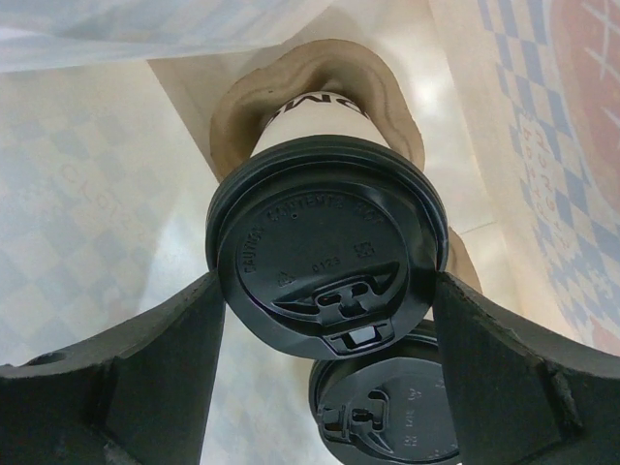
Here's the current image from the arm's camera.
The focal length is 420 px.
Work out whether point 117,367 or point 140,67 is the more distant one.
point 140,67
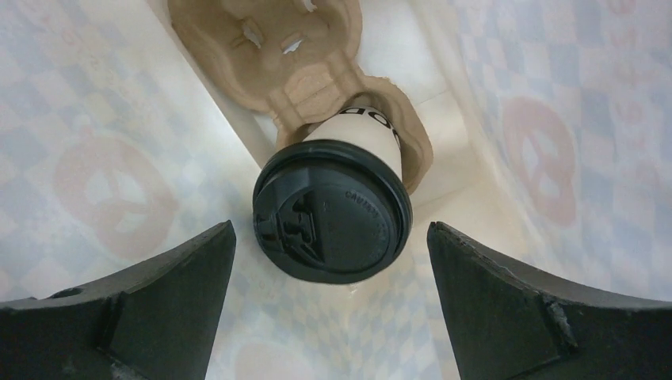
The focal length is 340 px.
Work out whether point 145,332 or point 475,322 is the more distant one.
point 475,322
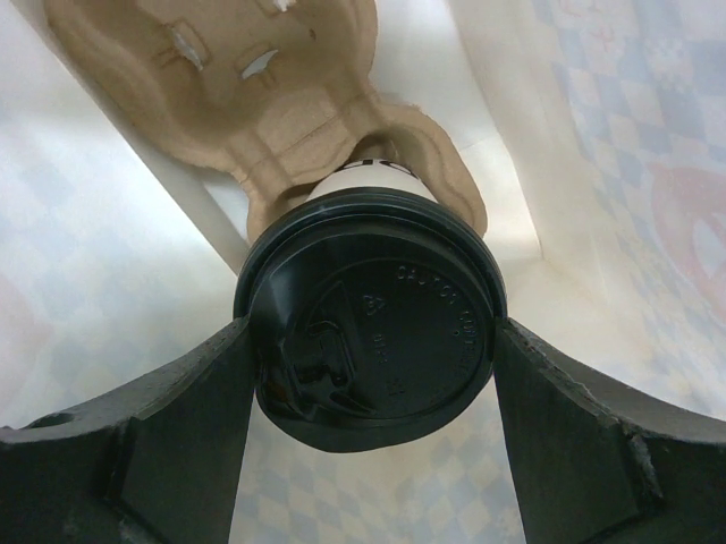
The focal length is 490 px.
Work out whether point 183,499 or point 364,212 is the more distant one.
point 364,212
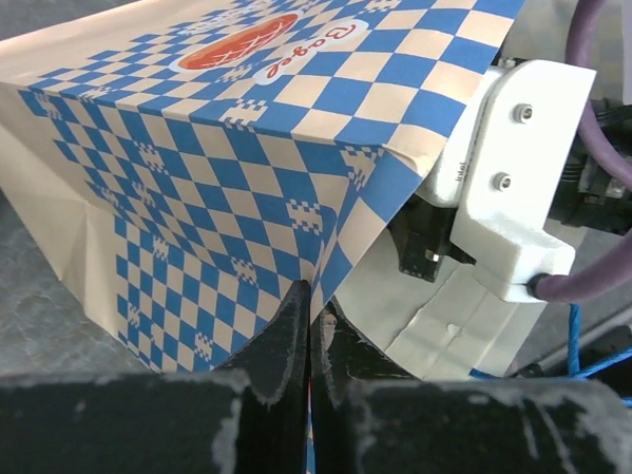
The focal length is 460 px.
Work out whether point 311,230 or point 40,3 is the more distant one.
point 40,3
